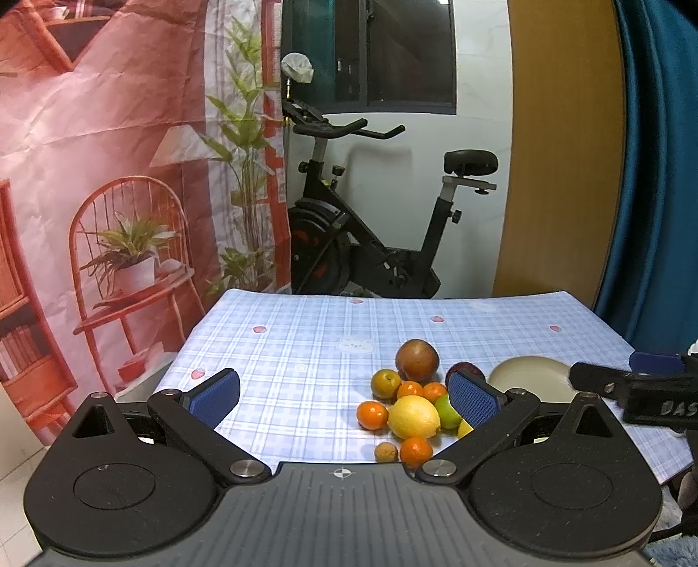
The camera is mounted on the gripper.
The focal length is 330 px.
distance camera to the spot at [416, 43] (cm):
122
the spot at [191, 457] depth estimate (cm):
6
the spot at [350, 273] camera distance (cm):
149
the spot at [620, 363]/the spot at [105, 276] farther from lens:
spot at [105, 276]
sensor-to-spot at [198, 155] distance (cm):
90
